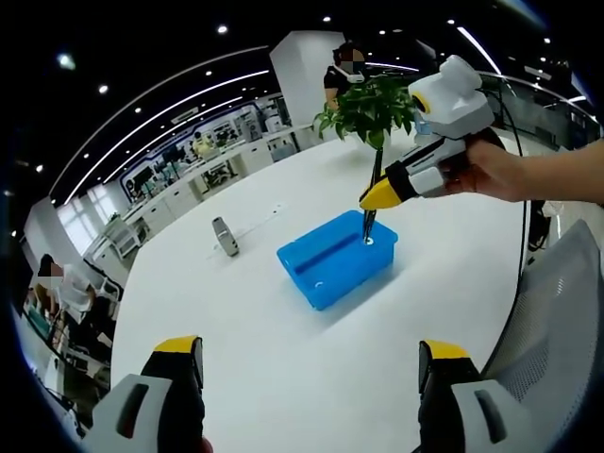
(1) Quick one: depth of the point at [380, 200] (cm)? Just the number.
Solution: 19.5
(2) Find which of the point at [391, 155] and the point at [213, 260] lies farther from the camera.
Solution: point at [391, 155]
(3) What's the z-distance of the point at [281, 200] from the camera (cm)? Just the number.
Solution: 61.6
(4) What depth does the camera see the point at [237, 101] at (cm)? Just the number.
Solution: 391.4
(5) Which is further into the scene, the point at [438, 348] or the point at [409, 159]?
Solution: point at [409, 159]
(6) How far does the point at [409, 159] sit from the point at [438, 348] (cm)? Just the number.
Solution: 19.0
